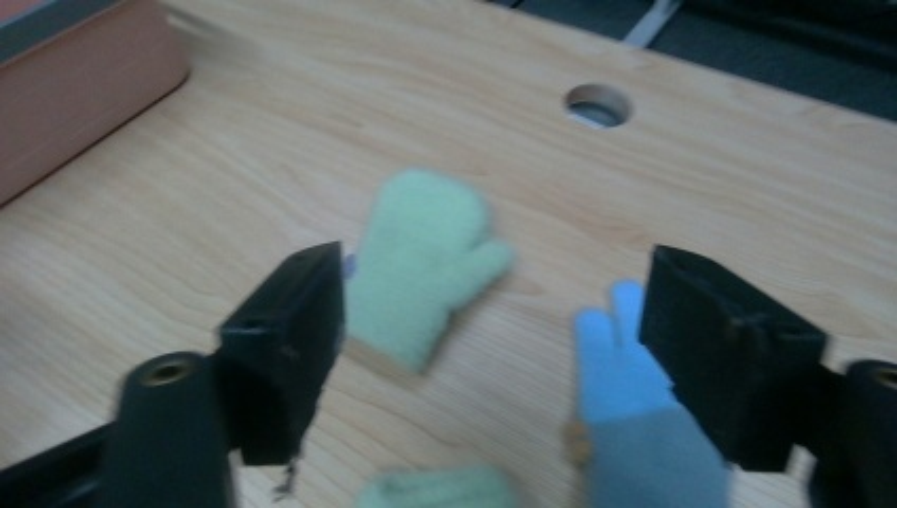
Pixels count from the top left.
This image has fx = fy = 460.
Query: Wider than 30 millimeters? I mean the green mitten at 430,259.
Result: Yes
Query: So how long's the green mitten at 430,259 in millimeters?
Result: ~103 millimeters
